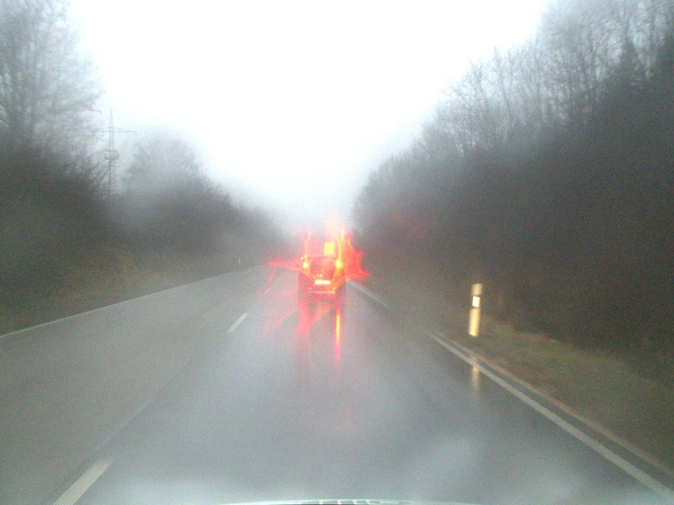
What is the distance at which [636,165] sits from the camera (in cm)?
1670

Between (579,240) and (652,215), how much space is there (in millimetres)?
2795

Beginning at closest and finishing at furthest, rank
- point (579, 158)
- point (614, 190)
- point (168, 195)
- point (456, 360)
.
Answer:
1. point (456, 360)
2. point (614, 190)
3. point (579, 158)
4. point (168, 195)

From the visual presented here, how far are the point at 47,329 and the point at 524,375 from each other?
9421mm

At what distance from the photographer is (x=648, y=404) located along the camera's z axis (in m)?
6.99

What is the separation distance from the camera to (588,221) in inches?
605

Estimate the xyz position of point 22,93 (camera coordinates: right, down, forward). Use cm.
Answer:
(-1564, -754, 3342)

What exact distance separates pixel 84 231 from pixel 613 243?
24.3 meters

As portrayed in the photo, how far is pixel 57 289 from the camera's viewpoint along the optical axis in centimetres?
2206

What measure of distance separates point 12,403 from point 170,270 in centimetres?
3548

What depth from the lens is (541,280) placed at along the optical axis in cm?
2021

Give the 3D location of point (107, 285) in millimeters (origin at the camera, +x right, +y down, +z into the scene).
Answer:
(-9130, 1252, 26844)

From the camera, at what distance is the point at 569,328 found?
734 inches

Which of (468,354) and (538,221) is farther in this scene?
(538,221)

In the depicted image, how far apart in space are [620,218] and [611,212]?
9.28ft

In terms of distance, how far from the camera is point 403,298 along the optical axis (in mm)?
21204

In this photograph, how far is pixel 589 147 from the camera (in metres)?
27.0

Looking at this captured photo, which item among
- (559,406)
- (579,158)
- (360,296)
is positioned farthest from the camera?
(579,158)

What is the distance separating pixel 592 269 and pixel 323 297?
8.48 m

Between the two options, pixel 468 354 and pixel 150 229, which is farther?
pixel 150 229

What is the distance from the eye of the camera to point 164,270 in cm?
4004

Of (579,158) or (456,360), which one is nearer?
(456,360)

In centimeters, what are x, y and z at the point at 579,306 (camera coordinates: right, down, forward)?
(654, 138, 1856)
